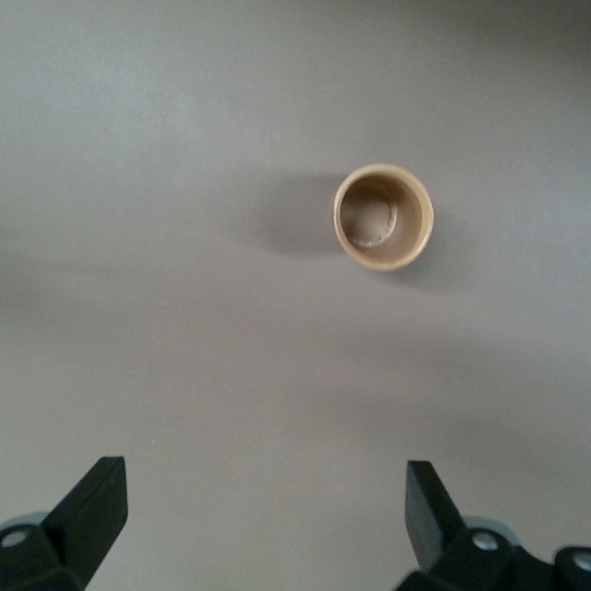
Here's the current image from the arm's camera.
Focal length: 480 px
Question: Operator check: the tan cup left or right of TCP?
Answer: right

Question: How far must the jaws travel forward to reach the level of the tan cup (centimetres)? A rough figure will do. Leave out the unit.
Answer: 34

